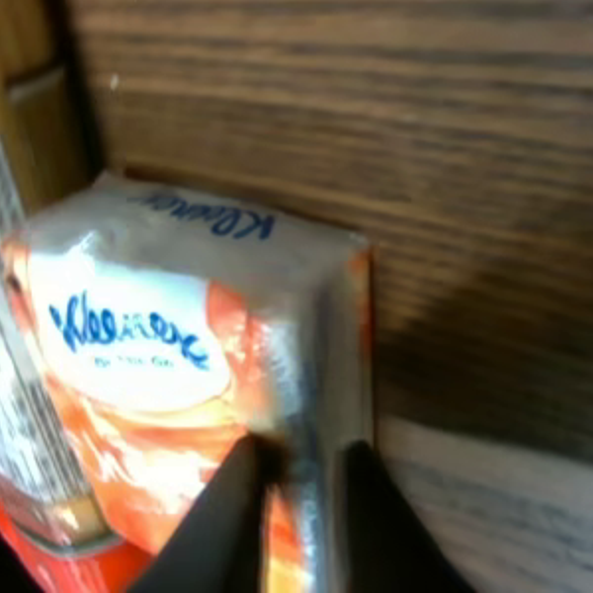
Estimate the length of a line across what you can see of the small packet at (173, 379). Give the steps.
True size ≈ 5.5 cm
Edges: (37, 355), (370, 416)
Apparent size = √((370 - 37)² + (416 - 355)²) = 339 px
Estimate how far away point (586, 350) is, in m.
0.075
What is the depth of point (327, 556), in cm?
9.5
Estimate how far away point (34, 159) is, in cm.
10.3
